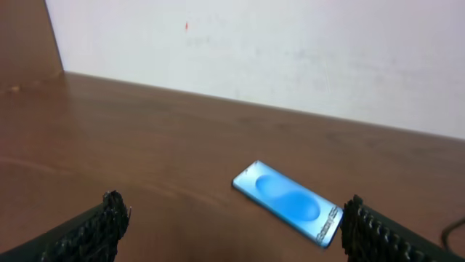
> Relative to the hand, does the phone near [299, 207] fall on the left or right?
right
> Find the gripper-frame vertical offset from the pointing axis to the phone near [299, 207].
down 17.5 centimeters
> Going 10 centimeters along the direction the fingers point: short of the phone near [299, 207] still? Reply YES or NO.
YES
